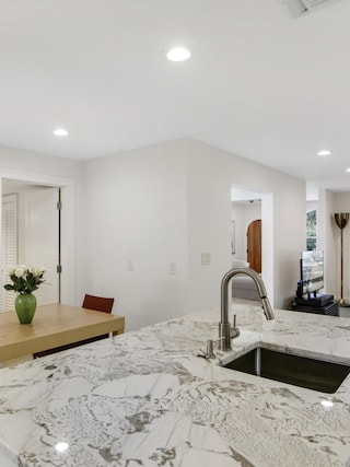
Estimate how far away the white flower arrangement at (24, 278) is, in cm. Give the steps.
Endpoints: (7, 280), (45, 280)
Real size ≈ 28.2 cm
Size in the image = 45 − 7 = 38 px
Focal length ≈ 370 px
Depth = focal length × real size ÷ size in the image = 370 × 28.2 ÷ 38 = 274.6 cm
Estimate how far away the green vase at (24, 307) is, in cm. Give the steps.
Endpoints: (25, 293), (25, 324)
Real size ≈ 22.7 cm
Size in the image = 324 − 293 = 31 px
Depth = focal length × real size ÷ size in the image = 370 × 22.7 ÷ 31 = 270.9 cm
